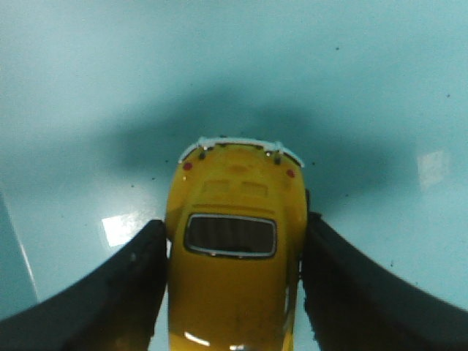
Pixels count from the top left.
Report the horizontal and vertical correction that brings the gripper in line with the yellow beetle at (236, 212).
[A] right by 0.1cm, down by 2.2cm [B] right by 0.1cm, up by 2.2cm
[B]
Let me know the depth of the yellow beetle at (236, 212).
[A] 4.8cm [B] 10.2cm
[B]
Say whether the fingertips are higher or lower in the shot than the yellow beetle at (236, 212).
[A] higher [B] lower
[B]
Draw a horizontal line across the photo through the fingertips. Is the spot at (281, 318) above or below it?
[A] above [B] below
[B]
